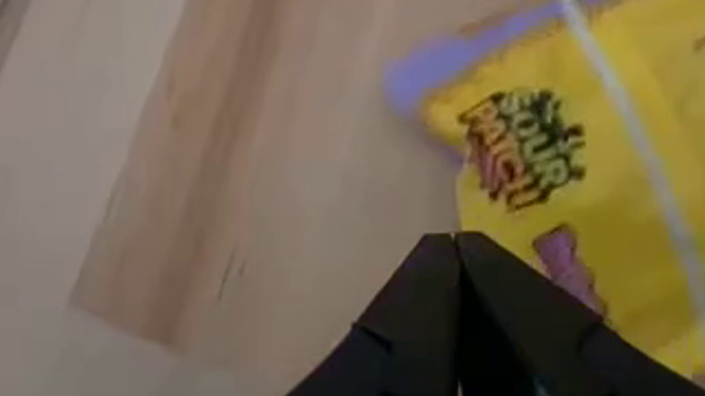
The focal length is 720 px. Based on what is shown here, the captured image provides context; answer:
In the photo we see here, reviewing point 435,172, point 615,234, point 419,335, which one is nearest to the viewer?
point 419,335

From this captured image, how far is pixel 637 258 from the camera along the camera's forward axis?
0.127 m

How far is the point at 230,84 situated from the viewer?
16.6cm

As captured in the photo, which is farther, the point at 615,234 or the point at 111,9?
the point at 111,9

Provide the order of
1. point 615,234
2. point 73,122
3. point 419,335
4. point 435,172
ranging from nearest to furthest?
point 419,335
point 615,234
point 435,172
point 73,122

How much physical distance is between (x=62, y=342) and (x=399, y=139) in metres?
0.089

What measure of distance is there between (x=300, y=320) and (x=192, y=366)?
0.085ft

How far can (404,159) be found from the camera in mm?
152

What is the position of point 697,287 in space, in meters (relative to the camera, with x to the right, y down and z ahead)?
(0.062, 0.016, 0.127)

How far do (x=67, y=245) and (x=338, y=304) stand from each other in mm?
67

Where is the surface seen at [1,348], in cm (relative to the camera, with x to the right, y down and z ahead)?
(-8.1, 3.4, 17.0)

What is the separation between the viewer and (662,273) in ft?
0.416

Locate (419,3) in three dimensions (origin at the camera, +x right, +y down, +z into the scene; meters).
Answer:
(0.015, -0.044, 0.157)

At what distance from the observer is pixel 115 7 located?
0.177m

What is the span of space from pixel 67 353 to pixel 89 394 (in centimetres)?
1.1

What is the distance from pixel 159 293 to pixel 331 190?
0.147 ft

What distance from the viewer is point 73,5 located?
181 mm

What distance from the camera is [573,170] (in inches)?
5.08

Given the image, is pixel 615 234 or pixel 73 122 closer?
pixel 615 234

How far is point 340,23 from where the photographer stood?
16.1 cm

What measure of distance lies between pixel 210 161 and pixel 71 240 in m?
0.038

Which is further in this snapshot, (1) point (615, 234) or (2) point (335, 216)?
(2) point (335, 216)

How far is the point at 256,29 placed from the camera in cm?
16.6
